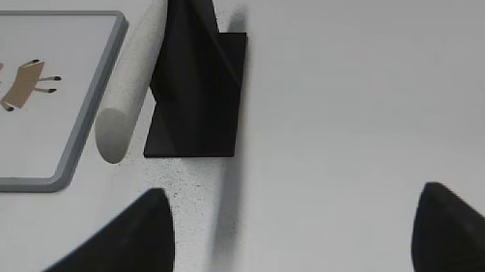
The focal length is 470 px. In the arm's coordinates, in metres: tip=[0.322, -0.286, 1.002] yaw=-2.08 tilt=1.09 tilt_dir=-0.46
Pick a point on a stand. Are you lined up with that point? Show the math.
Stand: at (197, 75)
Spot straight below the gripper: below the picture
Error right in the picture ≈ -0.093 m
Error up in the picture ≈ 0.226 m
Picture right, in the arm's axes = (cos(yaw), sin(yaw)) = (cos(-2.08), sin(-2.08)) = (-0.487, -0.873)
Picture up, in the arm's axes = (-sin(yaw), cos(yaw)) = (0.873, -0.487)
Move = error right × picture right + error up × picture up = -0.093 × (-0.487, -0.873) + 0.226 × (0.873, -0.487) = (0.243, -0.029) m
Goal = tip + move = (0.322, -0.286) + (0.243, -0.029) = (0.565, -0.315) m
Distance to move = √(0.243² + (-0.029)²) = 0.245 m
Lined up (within 0.02 m)? 0.245 ≥ 0.02, so no
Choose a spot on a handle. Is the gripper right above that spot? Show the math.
Handle: at (131, 84)
Spot straight below the gripper: below the picture
Error right in the picture ≈ -0.096 m
Error up in the picture ≈ 0.129 m
Picture right, in the arm's axes = (cos(yaw), sin(yaw)) = (cos(-2.08), sin(-2.08)) = (-0.487, -0.873)
Picture up, in the arm's axes = (-sin(yaw), cos(yaw)) = (0.873, -0.487)
Move = error right × picture right + error up × picture up = -0.096 × (-0.487, -0.873) + 0.129 × (0.873, -0.487) = (0.159, 0.021) m
Goal = tip + move = (0.322, -0.286) + (0.159, 0.021) = (0.481, -0.265) m
Distance to move = √(0.159² + 0.021²) = 0.160 m
Lined up (within 0.02 m)? 0.160 ≥ 0.02, so no
